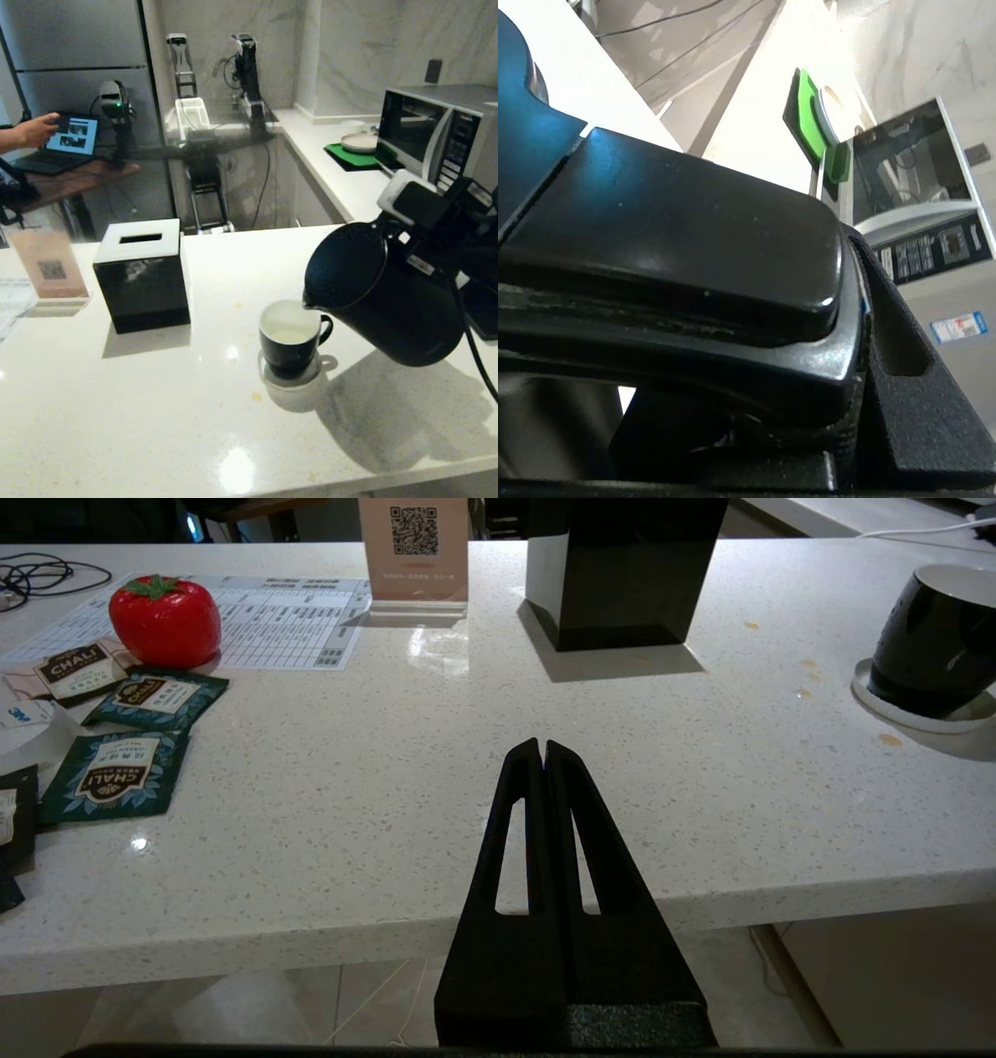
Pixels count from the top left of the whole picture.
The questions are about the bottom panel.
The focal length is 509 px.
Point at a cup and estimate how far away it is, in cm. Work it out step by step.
Location: (933, 646)
Edge pixels: (924, 716), (954, 565)
Size in pixels = sqrt((954 - 924)^2 + (716 - 565)^2) = 154 px
True size ≈ 12.1 cm
Depth = focal length * true size / size in pixels = 509 * 12.1 / 154 = 40.0 cm
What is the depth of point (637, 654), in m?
0.490
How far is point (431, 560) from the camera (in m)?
0.521
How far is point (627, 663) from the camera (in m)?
0.477
